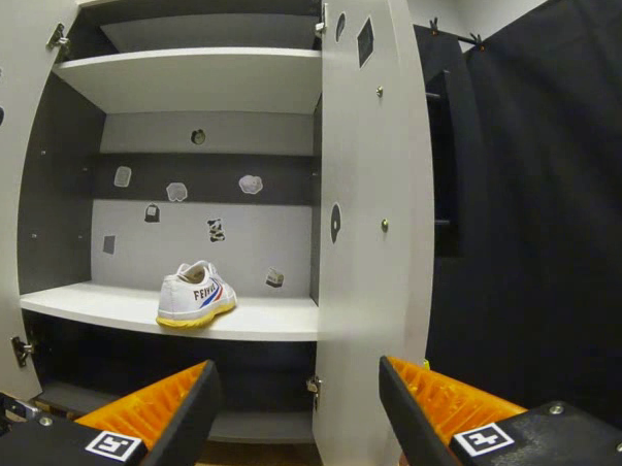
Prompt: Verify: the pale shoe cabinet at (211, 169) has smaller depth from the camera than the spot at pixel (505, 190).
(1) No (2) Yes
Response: 2

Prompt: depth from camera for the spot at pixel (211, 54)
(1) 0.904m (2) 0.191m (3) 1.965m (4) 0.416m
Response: 4

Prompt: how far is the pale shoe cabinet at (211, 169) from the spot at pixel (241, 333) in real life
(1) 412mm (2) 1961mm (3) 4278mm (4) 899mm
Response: 1

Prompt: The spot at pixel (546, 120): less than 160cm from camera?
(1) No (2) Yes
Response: 2

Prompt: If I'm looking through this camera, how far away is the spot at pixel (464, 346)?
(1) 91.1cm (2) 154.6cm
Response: 1

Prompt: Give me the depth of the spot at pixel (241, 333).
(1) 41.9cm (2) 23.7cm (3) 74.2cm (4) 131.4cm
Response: 1

